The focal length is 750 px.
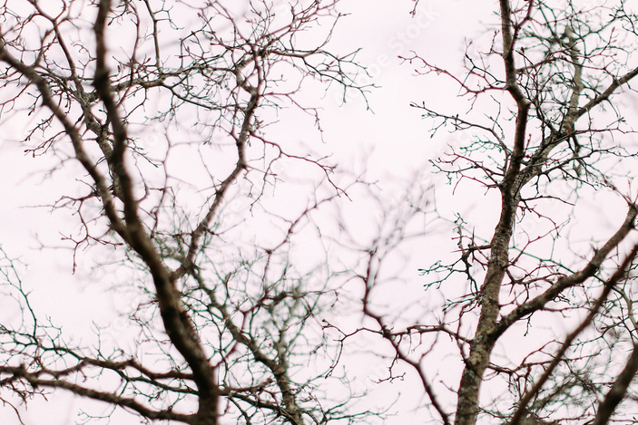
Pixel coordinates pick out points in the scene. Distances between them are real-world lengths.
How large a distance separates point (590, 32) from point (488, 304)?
2.42m

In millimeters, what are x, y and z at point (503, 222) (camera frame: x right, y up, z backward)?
(1560, -84, -6335)

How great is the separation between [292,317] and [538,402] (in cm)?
199

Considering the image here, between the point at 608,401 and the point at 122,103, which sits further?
the point at 122,103

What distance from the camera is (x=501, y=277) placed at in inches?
245

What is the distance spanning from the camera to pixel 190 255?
4.97m

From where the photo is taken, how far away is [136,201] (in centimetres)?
345

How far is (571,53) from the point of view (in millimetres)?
6085

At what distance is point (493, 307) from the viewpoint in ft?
19.8

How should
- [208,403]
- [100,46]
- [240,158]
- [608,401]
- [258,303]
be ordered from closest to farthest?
[608,401] < [100,46] < [208,403] < [258,303] < [240,158]

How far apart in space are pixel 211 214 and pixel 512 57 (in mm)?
2582

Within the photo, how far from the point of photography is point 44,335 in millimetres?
5194

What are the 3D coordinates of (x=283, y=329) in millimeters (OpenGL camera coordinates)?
(-242, -799, -5127)

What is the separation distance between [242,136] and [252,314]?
1554 millimetres

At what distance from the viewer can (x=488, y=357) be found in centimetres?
583

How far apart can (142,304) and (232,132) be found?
1.46m

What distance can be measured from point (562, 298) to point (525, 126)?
4.55 ft

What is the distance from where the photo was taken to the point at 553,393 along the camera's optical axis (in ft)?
9.56

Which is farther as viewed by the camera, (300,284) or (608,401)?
(300,284)

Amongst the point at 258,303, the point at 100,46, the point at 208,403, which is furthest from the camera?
the point at 258,303

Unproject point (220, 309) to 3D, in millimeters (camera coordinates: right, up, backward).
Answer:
(-603, -597, -4619)

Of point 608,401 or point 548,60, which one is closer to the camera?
point 608,401

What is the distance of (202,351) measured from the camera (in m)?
4.00
